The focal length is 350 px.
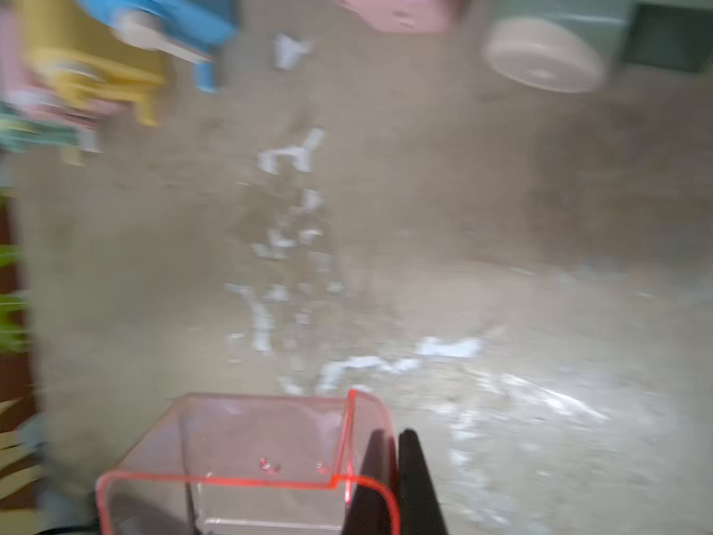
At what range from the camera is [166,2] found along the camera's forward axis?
0.229 m

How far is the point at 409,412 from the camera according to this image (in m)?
0.227

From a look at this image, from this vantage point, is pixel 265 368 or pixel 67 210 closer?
pixel 265 368

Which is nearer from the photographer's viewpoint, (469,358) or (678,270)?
(678,270)

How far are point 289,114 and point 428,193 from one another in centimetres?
12.0

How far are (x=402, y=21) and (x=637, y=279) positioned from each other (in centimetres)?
16.2

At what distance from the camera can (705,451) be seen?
144mm

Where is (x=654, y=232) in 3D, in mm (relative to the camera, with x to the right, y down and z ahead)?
(132, -14, 144)

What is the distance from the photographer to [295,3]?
238 mm

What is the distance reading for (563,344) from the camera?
17.0cm

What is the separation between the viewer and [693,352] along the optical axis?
0.142 m

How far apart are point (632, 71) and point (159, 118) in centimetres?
36.4

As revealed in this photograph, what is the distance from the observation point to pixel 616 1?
10.0 cm

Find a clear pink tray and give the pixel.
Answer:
[237, 455]

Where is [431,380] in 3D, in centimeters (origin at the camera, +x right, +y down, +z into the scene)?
(4.7, 6.4, 21.5)

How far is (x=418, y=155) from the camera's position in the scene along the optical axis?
20.2 centimetres

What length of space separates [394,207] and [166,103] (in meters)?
0.249

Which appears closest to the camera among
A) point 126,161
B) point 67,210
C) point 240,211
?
point 240,211
